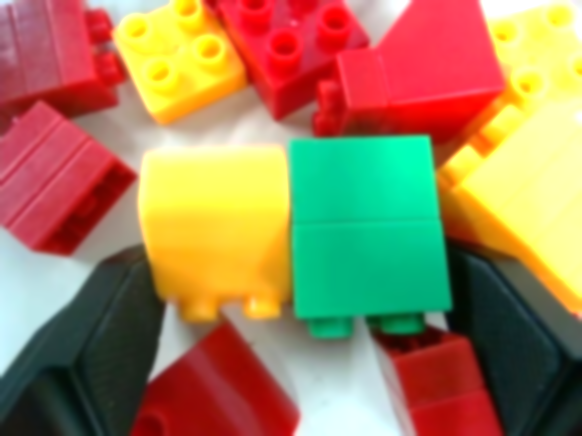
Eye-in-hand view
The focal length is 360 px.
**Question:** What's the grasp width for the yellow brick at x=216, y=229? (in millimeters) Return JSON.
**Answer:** {"value_mm": 31}

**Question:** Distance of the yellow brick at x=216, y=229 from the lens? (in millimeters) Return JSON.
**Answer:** {"value_mm": 78}

